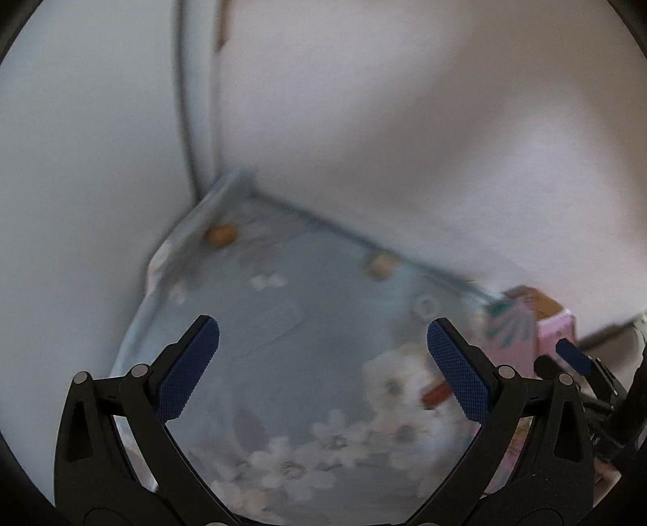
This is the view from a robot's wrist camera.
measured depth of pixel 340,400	9.0 in.
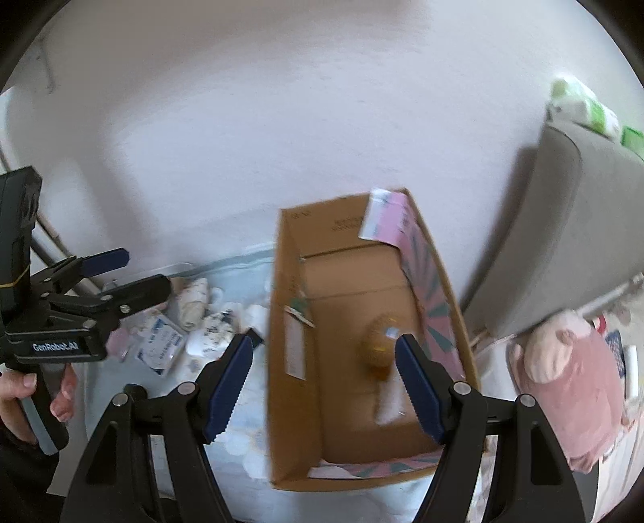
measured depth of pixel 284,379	8.0 in.
